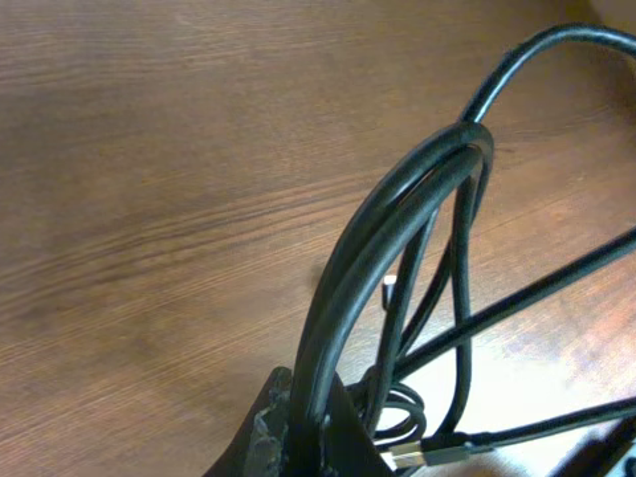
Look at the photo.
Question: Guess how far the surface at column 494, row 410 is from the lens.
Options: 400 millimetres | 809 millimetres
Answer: 400 millimetres

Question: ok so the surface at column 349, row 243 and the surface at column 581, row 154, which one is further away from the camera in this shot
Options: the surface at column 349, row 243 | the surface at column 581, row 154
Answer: the surface at column 581, row 154

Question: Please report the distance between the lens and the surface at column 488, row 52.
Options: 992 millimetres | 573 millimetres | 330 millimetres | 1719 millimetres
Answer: 573 millimetres

